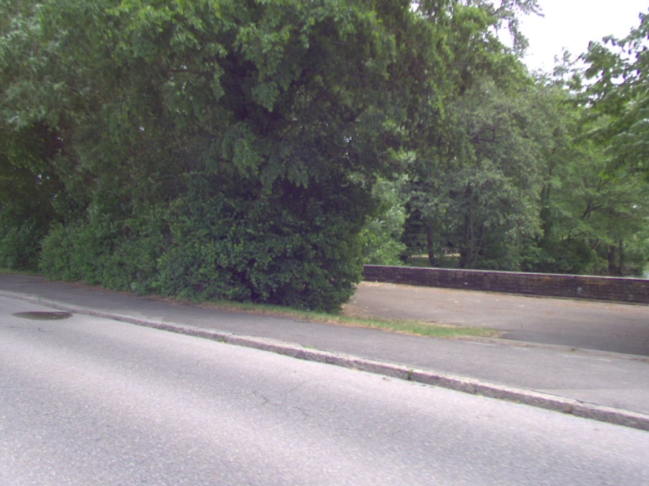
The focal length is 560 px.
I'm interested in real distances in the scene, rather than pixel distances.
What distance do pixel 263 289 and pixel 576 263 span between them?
112 ft

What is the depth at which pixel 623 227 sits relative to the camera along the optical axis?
39436 mm

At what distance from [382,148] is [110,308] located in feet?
22.2

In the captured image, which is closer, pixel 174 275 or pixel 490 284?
pixel 174 275

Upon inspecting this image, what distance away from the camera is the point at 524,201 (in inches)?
1090

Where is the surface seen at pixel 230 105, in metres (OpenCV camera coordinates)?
(-2.02, -2.91, 12.14)

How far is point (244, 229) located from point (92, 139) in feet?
20.9

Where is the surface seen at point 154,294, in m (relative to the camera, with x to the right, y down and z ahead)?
(-3.96, 1.17, 13.32)

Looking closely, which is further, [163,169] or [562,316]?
[562,316]

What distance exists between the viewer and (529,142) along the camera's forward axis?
28964mm

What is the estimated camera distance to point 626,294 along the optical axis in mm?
15779

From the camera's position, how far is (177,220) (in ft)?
43.0

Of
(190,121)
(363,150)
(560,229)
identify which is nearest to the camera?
(190,121)

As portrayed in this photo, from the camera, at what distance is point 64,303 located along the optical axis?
11868 mm

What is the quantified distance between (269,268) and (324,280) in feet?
5.97

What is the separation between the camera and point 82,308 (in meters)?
11.1

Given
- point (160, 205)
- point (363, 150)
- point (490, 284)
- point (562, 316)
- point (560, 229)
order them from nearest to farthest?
point (363, 150) < point (562, 316) < point (160, 205) < point (490, 284) < point (560, 229)

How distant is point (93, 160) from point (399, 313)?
28.9 ft

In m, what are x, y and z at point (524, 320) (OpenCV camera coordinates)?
(4.85, 1.83, 13.62)

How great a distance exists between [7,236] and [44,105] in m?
12.0

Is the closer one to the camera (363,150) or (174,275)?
(363,150)

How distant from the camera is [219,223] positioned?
11802 millimetres

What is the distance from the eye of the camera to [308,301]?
1343cm
